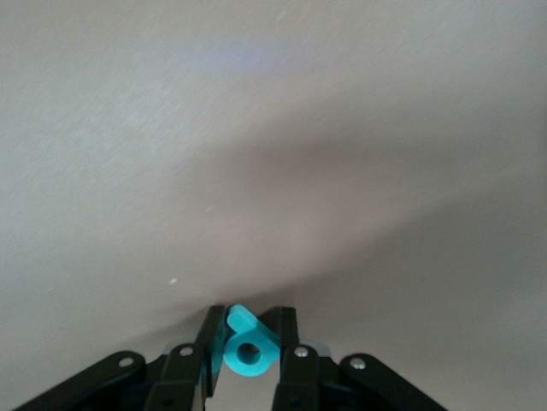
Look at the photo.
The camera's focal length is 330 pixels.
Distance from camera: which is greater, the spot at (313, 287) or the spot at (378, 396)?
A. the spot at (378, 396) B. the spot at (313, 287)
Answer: B. the spot at (313, 287)
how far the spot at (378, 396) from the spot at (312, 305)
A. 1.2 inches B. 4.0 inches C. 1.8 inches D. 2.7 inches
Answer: D. 2.7 inches
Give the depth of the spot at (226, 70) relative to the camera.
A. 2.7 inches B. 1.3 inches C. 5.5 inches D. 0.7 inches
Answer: C. 5.5 inches
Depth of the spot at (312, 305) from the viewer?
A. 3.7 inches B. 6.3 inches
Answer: B. 6.3 inches
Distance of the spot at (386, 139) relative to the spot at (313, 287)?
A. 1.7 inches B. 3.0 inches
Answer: B. 3.0 inches
